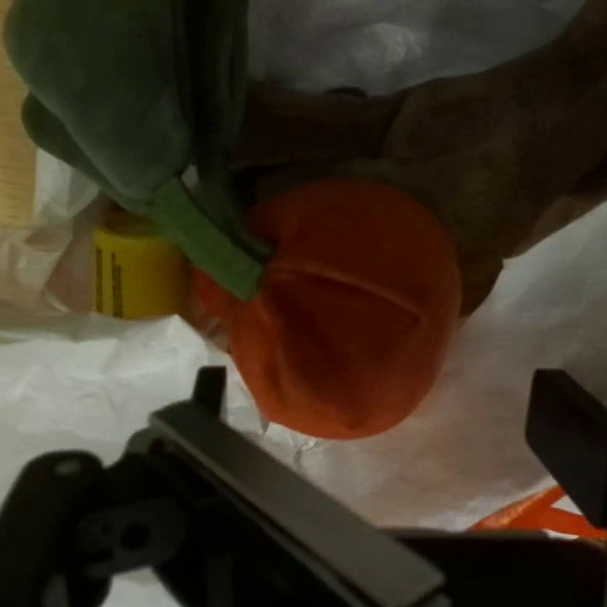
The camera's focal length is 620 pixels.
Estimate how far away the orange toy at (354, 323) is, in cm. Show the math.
Physical size ≈ 7.8 cm
Edge pixels: (283, 193), (406, 416)
Size in pixels = √((406 − 283)² + (416 − 193)²) = 255 px
Depth = focal length × physical size / size in pixels = 620 × 7.8 / 255 = 19.0 cm
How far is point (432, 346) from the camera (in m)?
0.18
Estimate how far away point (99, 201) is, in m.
0.28
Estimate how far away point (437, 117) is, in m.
0.20
